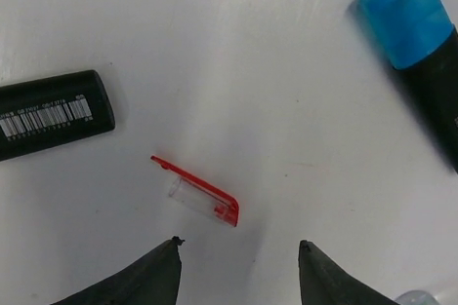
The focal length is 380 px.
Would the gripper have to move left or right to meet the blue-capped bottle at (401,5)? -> right
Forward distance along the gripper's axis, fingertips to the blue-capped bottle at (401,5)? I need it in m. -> 0.064 m
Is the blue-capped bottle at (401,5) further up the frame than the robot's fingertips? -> yes
